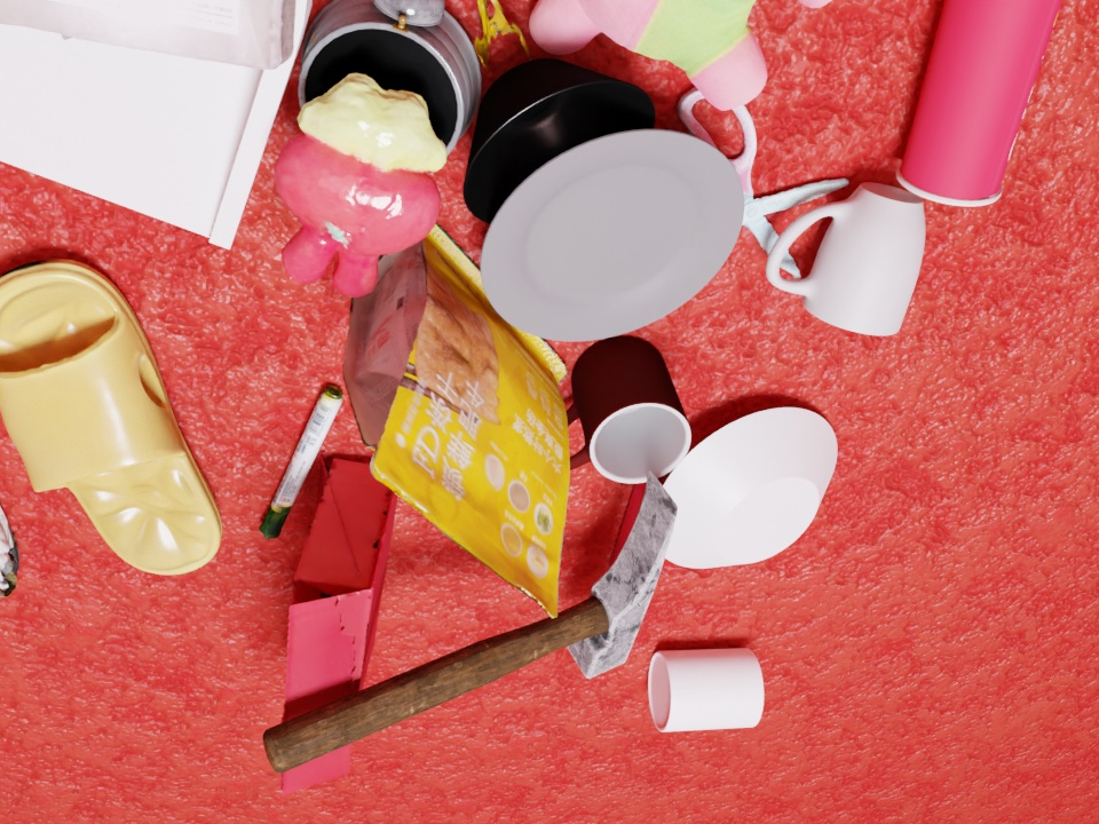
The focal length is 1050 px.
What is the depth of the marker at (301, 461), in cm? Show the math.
Edge pixels: (337, 387), (264, 536)
Physical span parallel to the image plane ≈ 12.3 cm
Span in pixels = sqrt((337 - 264)^2 + (536 - 387)^2) = 166 px
Depth = focal length * physical span / span in pixels = 1050 * 12.3 / 166 = 77.8 cm
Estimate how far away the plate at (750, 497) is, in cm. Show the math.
Edge pixels: (663, 484), (829, 484)
Physical span parallel to the image plane ≈ 13.4 cm
Span in pixels = 829 - 663 = 166 px
Depth = focal length * physical span / span in pixels = 1050 * 13.4 / 166 = 84.8 cm
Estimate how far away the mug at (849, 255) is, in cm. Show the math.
Edge pixels: (767, 259), (922, 259)
Physical span parallel to the image plane ≈ 10.7 cm
Span in pixels = 922 - 767 = 155 px
Depth = focal length * physical span / span in pixels = 1050 * 10.7 / 155 = 72.5 cm
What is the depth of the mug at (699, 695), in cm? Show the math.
Edge pixels: (648, 690), (764, 690)
Physical span parallel to the image plane ≈ 11.1 cm
Span in pixels = 764 - 648 = 116 px
Depth = focal length * physical span / span in pixels = 1050 * 11.1 / 116 = 100.5 cm
